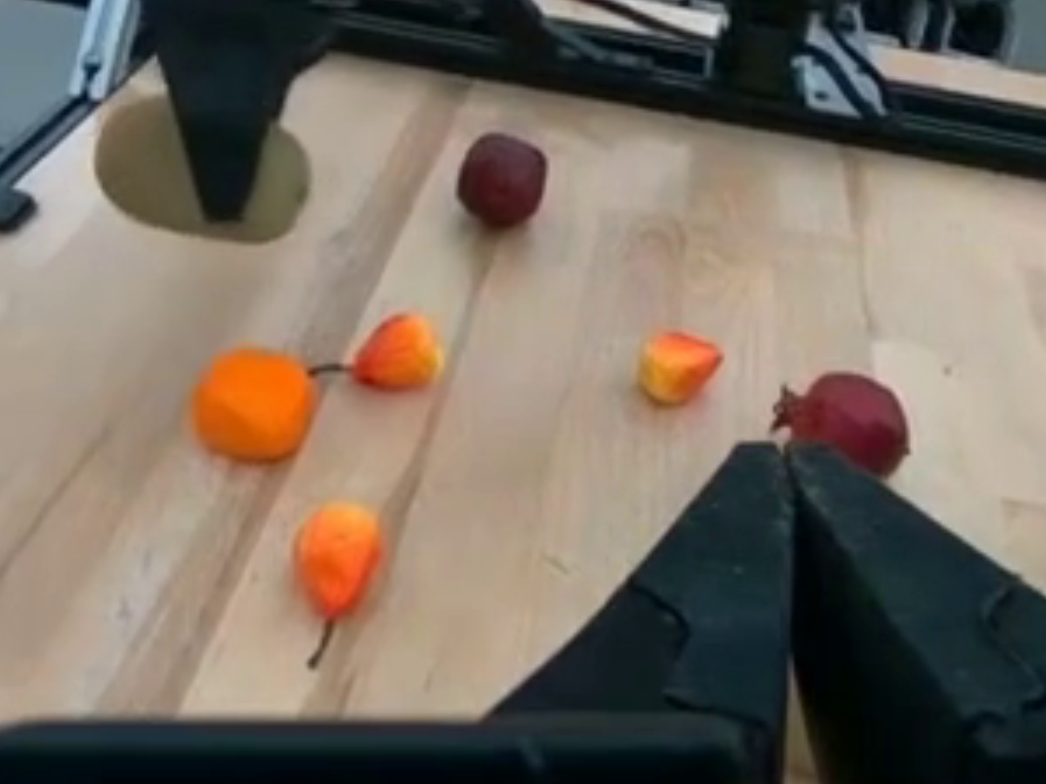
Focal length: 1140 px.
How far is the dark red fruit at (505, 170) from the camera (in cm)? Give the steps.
Actual span: about 4.2 cm
Edges: (485, 221), (517, 143)
Span in the image = sqrt((517 - 485)^2 + (221 - 143)^2) = 84 px
Depth = focal length * actual span / span in the image = 1140 * 4.2 / 84 = 57.0 cm
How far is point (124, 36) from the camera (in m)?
0.636
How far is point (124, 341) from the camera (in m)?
0.463
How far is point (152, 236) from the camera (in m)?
0.523
